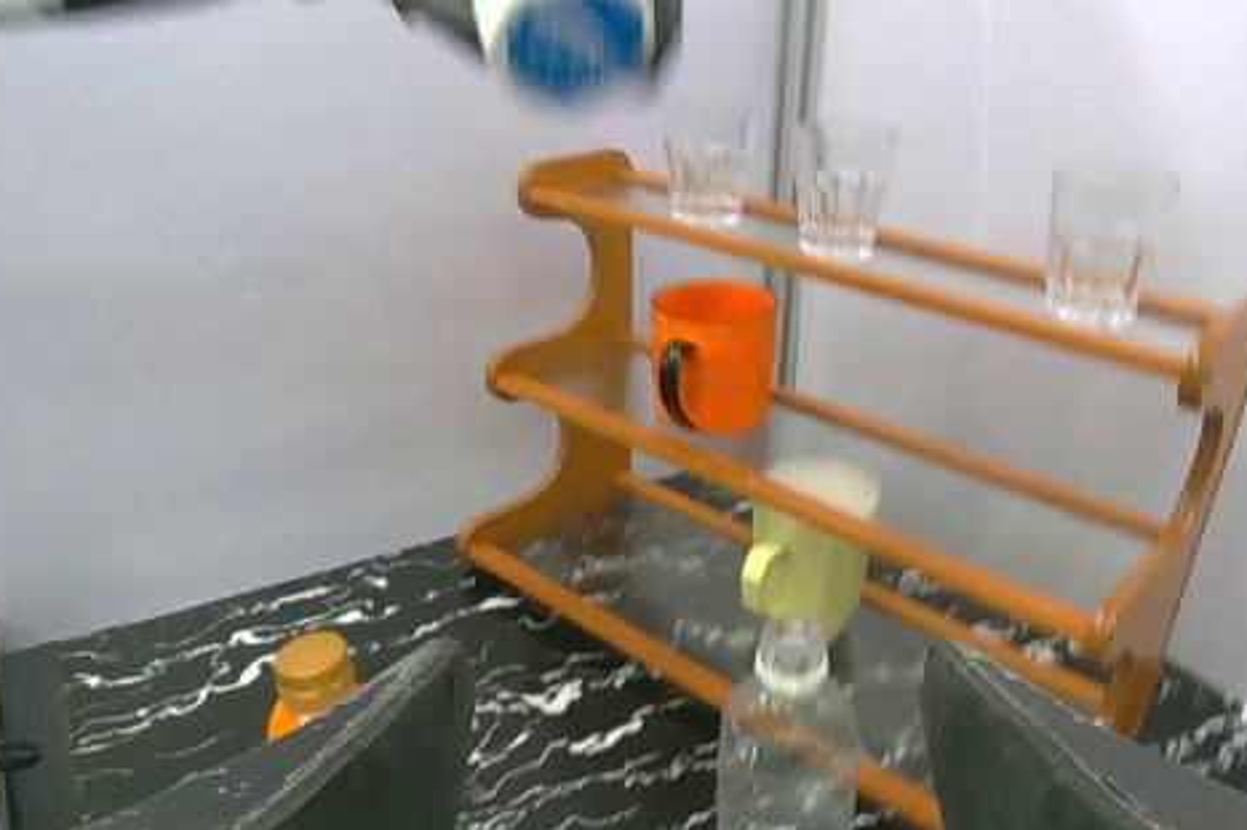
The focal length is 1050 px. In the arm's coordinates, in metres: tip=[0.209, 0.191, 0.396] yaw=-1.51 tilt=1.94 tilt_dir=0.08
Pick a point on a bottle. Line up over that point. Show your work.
Bottle: pixel (786, 740)
Spot straight below the gripper: below the picture
Gap right in the picture ≈ 0.049 m
Gap up in the picture ≈ 0.232 m
Picture right, in the arm's axes = (cos(yaw), sin(yaw)) = (cos(-1.51), sin(-1.51)) = (0.061, -0.998)
Picture up, in the arm's axes = (-sin(yaw), cos(yaw)) = (0.998, 0.061)
Move = gap right · picture right + gap up · picture up = 0.049 · (0.061, -0.998) + 0.232 · (0.998, 0.061) = (0.235, -0.035) m
Goal = tip + move = (0.209, 0.191) + (0.235, -0.035) = (0.444, 0.156) m
Distance to move = √(0.235² + (-0.035)²) = 0.238 m
Lined up already (within 0.02 m)? 0.238 ≥ 0.02, so no
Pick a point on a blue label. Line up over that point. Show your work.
Blue label: pixel (578, 38)
Spot straight below the gripper: below the picture
Gap right in the picture ≈ -0.022 m
Gap up in the picture ≈ 0.069 m
Picture right, in the arm's axes = (cos(yaw), sin(yaw)) = (cos(-1.51), sin(-1.51)) = (0.061, -0.998)
Picture up, in the arm's axes = (-sin(yaw), cos(yaw)) = (0.998, 0.061)
Move = gap right · picture right + gap up · picture up = -0.022 · (0.061, -0.998) + 0.069 · (0.998, 0.061) = (0.068, 0.026) m
Goal = tip + move = (0.209, 0.191) + (0.068, 0.026) = (0.277, 0.217) m
Distance to move = √(0.068² + 0.026²) = 0.073 m
Lined up already (within 0.02 m)? 0.073 ≥ 0.02, so no
